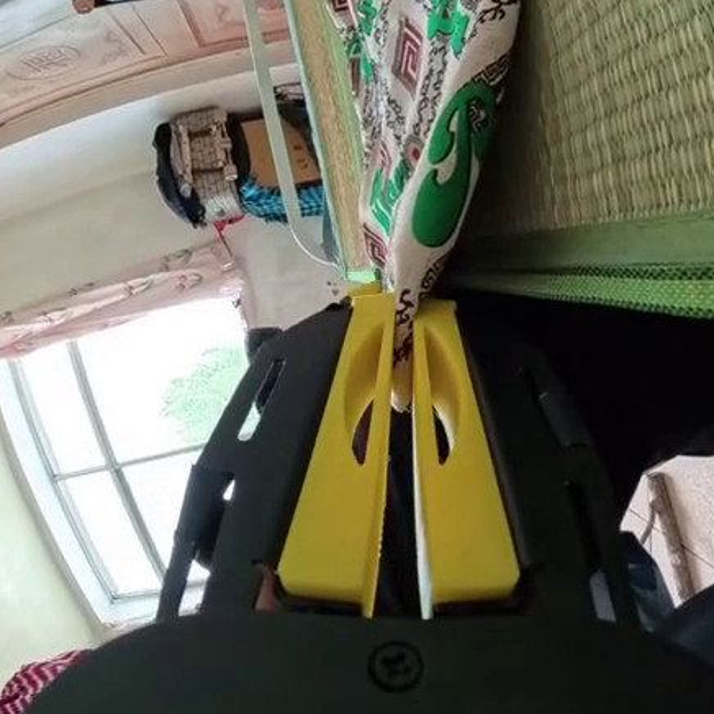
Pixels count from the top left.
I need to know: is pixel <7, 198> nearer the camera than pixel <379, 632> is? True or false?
False.
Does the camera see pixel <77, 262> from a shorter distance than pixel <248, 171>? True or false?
False.
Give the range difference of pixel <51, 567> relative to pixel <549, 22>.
3.78 m.
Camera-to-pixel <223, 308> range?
3.60 m.
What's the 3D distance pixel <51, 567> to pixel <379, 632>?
5.40 m.
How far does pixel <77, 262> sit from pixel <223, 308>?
1.22 m.
